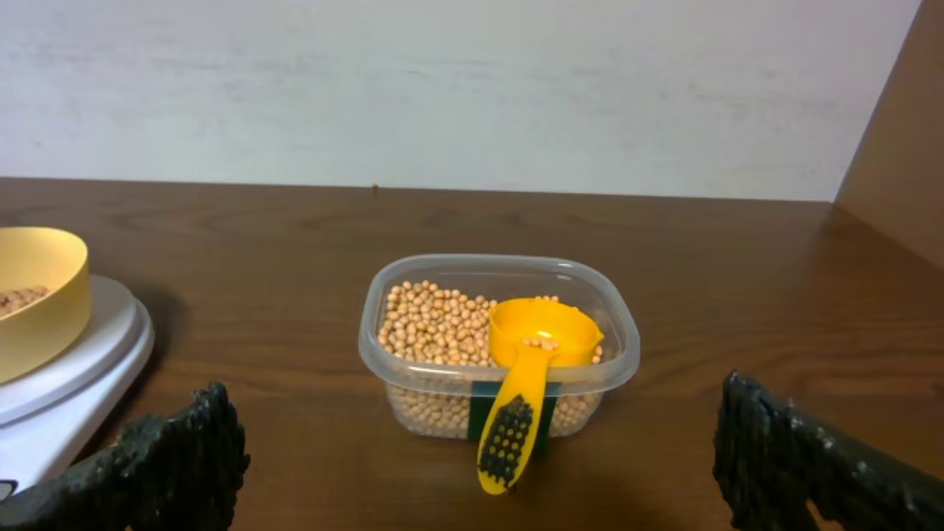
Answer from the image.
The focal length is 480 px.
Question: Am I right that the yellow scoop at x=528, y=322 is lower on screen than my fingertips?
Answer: no

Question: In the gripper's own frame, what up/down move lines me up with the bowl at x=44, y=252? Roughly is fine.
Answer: 51 millimeters down

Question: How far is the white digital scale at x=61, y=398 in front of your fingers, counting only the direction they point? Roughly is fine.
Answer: approx. 139 millimeters

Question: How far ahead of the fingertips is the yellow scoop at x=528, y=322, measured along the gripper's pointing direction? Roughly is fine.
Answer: approx. 193 millimeters

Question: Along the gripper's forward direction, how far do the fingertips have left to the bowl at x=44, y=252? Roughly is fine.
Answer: approx. 210 millimeters

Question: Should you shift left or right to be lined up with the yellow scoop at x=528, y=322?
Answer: right

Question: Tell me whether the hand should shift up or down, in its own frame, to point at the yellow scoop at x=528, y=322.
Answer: down

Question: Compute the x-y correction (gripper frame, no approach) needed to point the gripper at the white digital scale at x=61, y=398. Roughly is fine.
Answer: 231 millimeters to the left / 110 millimeters down

